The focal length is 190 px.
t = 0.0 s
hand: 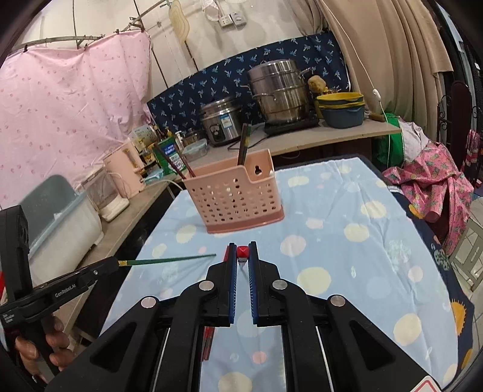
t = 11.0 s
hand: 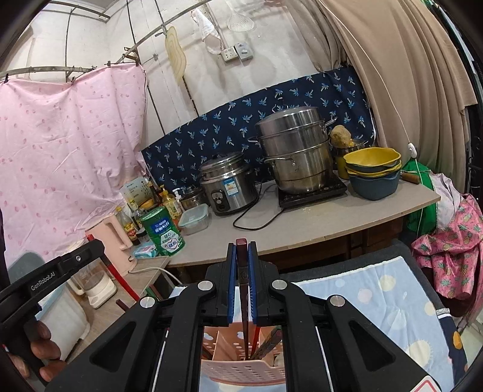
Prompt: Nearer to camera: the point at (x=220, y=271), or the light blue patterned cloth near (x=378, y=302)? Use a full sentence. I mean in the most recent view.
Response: In the depth comparison of the point at (x=220, y=271) and the light blue patterned cloth near (x=378, y=302), the closer one is the point at (x=220, y=271).

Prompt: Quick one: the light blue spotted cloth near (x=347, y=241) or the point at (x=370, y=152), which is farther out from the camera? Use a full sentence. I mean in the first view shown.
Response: Comparing the point at (x=370, y=152) with the light blue spotted cloth near (x=347, y=241), the object at greater depth is the point at (x=370, y=152).

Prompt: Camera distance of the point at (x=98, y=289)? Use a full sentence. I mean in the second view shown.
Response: The camera depth at the point at (x=98, y=289) is 47.7 cm.

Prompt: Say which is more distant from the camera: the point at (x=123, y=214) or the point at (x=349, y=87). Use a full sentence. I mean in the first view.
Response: Of the two, the point at (x=123, y=214) and the point at (x=349, y=87), the farther is the point at (x=349, y=87).

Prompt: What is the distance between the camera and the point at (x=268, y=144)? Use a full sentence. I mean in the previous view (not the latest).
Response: Looking through the camera, the point at (x=268, y=144) is about 79.2 cm away.

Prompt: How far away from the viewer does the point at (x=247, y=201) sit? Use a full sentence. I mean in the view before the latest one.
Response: The distance from the camera to the point at (x=247, y=201) comes out to 37.9 cm.

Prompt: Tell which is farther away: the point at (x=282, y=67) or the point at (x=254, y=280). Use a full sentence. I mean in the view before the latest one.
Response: Of the point at (x=282, y=67) and the point at (x=254, y=280), the more distant from the viewpoint is the point at (x=282, y=67).

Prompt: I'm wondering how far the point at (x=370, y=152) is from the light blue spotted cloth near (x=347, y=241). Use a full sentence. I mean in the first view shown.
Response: As the crow flies, the light blue spotted cloth near (x=347, y=241) to the point at (x=370, y=152) is 69.2 cm.

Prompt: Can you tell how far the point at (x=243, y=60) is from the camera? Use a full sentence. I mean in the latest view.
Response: The range from the camera to the point at (x=243, y=60) is 89.8 cm.

